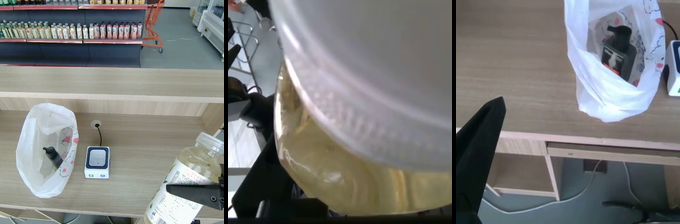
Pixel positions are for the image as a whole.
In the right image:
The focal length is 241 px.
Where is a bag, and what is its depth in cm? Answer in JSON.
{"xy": [613, 87], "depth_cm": 35.3}
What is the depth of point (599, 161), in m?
1.112
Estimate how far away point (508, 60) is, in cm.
54.6
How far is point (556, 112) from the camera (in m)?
0.468
